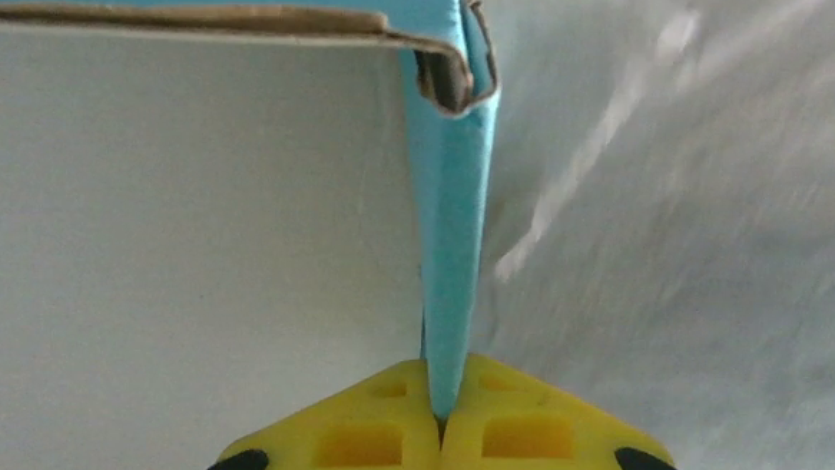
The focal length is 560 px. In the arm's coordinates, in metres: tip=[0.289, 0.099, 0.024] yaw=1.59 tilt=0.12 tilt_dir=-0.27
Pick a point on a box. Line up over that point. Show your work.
Box: pixel (227, 169)
Where the gripper would land: (442, 324)
Offset right in the image: about -0.032 m
Offset up in the image: about 0.036 m
Image right, in the arm's axes = (cos(yaw), sin(yaw)) = (cos(1.59), sin(1.59)) = (-0.019, 1.000)
Image up, in the arm's axes = (-sin(yaw), cos(yaw)) = (-1.000, -0.019)
Move = offset right * image right + offset up * image up = -0.032 * (-0.019, 1.000) + 0.036 * (-1.000, -0.019) = (-0.035, -0.033) m
Goal = tip + move = (0.289, 0.099) + (-0.035, -0.033) = (0.254, 0.066) m
Distance to move = sqrt((-0.035)^2 + (-0.033)^2) = 0.048 m
Lined up already (within 0.02 m)? 0.048 >= 0.02, so no
